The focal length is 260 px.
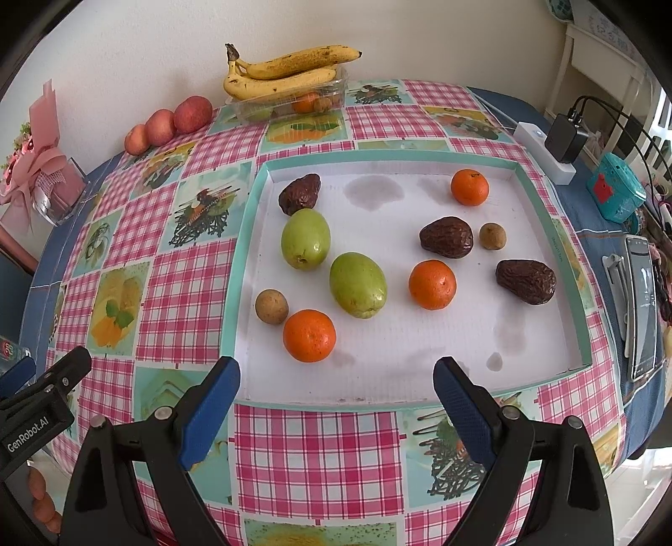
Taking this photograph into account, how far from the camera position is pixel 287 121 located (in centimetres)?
32.0

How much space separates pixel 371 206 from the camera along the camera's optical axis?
0.233 metres

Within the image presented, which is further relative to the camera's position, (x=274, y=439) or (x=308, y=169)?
(x=308, y=169)

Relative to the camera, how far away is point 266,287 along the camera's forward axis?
20.9 cm

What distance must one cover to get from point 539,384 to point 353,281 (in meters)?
0.157

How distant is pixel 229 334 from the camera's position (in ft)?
0.565

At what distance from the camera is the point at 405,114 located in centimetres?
30.1

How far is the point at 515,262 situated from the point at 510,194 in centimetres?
11.5

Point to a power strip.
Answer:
(542, 151)

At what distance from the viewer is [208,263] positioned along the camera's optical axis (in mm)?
230

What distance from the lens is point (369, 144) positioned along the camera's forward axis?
0.877 feet

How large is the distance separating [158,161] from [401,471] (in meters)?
0.533

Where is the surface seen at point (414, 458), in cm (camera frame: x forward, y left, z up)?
(14.5, -5.5, -11.8)

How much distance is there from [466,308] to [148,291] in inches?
12.16

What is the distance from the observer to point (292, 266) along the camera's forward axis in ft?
0.646

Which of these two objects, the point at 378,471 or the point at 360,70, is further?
the point at 360,70

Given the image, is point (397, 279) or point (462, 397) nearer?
point (462, 397)

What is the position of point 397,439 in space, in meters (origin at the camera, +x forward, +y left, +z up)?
(0.153, -0.043, -0.104)
